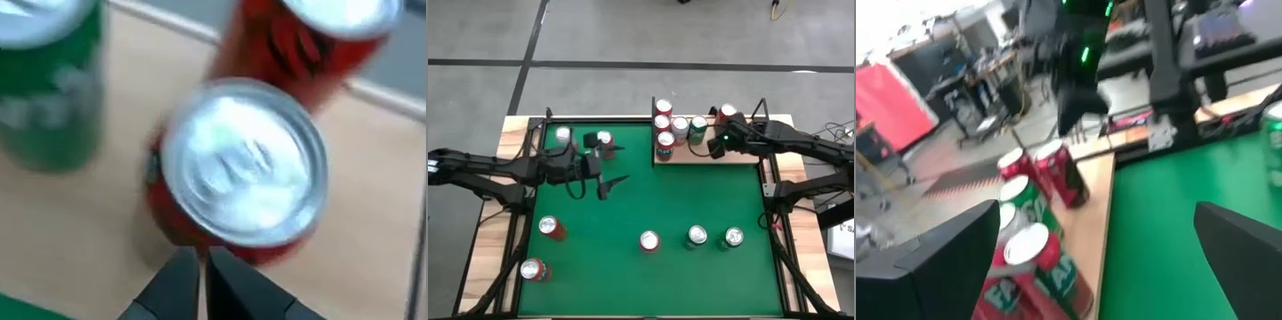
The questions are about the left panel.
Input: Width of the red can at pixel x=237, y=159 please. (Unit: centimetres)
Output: Around 6.1 centimetres, I'd say.
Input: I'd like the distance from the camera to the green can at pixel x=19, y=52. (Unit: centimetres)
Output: 13.7 centimetres.
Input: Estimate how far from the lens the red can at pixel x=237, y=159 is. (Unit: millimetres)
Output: 146 millimetres from the camera.
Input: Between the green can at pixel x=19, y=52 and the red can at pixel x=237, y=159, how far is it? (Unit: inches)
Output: Roughly 3.1 inches.
